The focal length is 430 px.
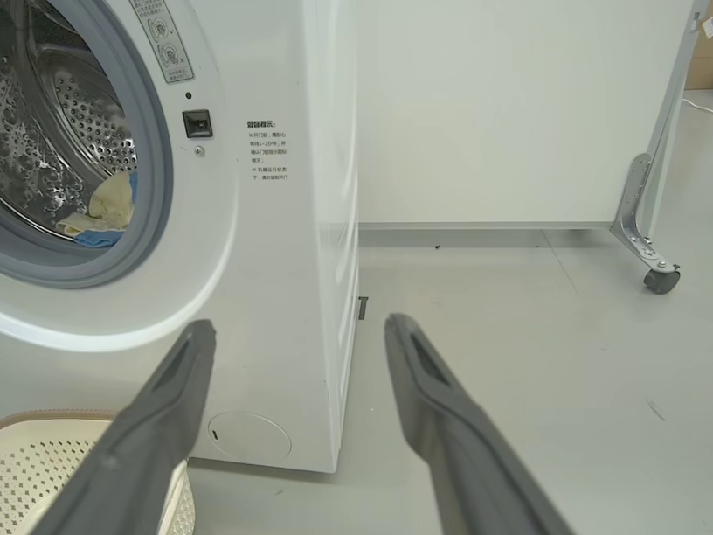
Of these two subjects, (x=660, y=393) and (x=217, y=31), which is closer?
(x=217, y=31)

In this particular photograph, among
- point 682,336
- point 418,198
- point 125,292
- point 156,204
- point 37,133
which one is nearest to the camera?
point 156,204

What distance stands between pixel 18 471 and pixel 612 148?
3.939 ft

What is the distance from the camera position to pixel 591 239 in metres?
1.138

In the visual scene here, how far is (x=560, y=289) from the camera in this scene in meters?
0.962

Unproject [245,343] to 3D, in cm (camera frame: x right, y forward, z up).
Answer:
(-11.6, 44.4, -8.0)

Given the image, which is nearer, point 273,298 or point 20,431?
point 273,298

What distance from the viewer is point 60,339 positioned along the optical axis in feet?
1.580

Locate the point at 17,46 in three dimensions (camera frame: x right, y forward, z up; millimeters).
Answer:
(-509, 584, 335)

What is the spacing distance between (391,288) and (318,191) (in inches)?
24.57

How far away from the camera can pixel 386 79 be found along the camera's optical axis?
0.890 meters

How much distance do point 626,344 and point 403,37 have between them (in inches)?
27.57

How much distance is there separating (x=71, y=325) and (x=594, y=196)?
1.057 meters

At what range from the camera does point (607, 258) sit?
3.484 feet

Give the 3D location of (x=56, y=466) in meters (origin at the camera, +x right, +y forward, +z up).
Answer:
(-0.402, 0.526, -0.268)

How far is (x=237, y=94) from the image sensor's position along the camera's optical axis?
0.311 metres

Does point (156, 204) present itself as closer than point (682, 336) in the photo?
Yes

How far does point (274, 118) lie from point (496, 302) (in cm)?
72.1

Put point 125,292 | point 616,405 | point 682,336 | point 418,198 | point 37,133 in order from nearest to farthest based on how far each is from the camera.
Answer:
point 125,292 < point 37,133 < point 616,405 < point 682,336 < point 418,198

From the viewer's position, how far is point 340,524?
531 mm

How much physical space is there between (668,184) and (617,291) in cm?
64.4

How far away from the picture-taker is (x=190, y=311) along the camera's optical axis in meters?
0.430

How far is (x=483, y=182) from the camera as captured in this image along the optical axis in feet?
3.330
